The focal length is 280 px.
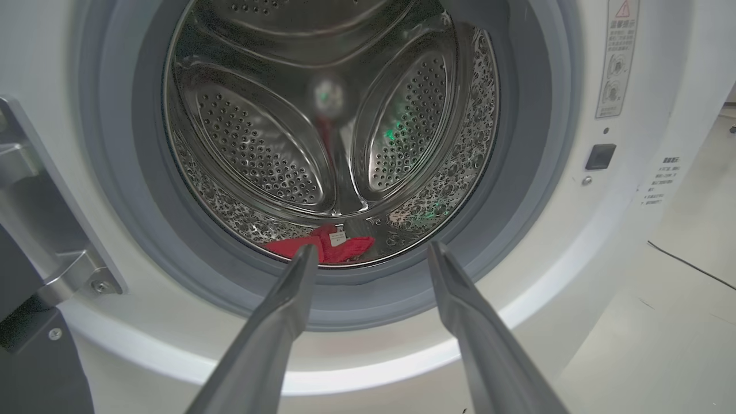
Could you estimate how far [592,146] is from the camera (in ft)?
0.693

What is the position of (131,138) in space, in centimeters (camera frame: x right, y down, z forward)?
(-12.0, -4.1, 13.7)

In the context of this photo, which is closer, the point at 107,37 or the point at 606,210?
the point at 107,37

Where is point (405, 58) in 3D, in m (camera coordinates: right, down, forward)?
(0.056, -0.245, 0.422)

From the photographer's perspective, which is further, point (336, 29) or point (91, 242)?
point (336, 29)

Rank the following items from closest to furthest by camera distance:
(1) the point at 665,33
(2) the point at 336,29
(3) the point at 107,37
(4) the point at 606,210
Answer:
(3) the point at 107,37 → (1) the point at 665,33 → (4) the point at 606,210 → (2) the point at 336,29

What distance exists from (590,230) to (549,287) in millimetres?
62

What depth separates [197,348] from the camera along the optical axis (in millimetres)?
213

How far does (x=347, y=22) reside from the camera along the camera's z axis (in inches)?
14.79

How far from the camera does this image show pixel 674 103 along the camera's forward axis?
18.3cm

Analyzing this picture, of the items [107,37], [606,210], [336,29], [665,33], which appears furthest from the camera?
[336,29]

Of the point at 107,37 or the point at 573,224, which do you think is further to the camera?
the point at 573,224

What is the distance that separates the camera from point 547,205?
0.771ft

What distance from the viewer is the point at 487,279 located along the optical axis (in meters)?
0.268

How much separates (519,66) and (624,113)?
8.6 cm

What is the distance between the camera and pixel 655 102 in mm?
189

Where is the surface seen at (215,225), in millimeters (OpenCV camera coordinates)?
(-123, 5, 224)

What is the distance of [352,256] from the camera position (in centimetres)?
29.4

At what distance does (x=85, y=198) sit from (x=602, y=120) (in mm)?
328

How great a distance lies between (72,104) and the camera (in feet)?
0.375

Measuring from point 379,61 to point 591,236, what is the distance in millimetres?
362

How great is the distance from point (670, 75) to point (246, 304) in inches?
13.35

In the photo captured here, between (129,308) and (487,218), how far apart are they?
28.9 centimetres
